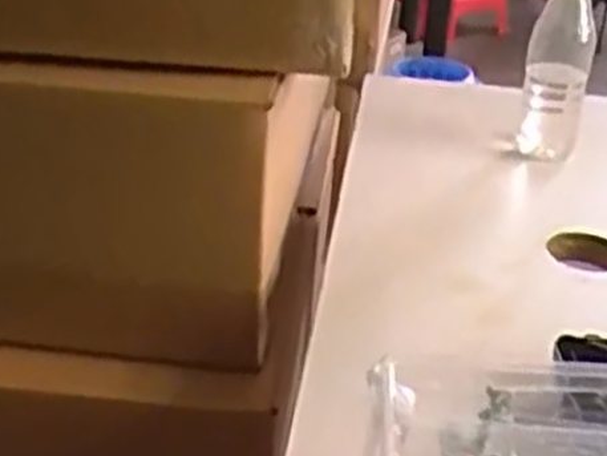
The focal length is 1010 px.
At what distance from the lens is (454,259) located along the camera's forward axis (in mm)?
724

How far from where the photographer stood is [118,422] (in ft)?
2.455

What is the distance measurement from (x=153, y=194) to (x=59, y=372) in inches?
5.96

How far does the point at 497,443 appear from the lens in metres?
0.434

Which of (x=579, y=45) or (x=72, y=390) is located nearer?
(x=72, y=390)

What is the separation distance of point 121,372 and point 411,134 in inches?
13.36

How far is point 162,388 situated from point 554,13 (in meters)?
0.427

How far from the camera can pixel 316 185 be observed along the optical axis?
985 mm

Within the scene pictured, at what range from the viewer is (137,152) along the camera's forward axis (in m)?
0.717

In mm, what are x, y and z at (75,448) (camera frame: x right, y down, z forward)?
(-176, 170, 770)

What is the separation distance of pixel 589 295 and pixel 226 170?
268 millimetres

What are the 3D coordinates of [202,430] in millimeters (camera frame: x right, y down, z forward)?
(-74, 148, 734)

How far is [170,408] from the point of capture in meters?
0.726

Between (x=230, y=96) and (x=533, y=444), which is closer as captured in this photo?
(x=533, y=444)

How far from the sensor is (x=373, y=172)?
820 millimetres

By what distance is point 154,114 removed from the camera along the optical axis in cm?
66.4

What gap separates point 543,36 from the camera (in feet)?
2.704

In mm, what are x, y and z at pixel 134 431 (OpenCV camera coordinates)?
(-127, 153, 754)

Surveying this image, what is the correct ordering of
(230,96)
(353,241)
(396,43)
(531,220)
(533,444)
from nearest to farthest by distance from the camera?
(533,444) < (230,96) < (353,241) < (531,220) < (396,43)

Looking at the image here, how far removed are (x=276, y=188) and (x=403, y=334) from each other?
0.148m

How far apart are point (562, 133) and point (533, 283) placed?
202 mm

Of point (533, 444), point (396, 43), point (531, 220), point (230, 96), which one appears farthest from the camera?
point (396, 43)
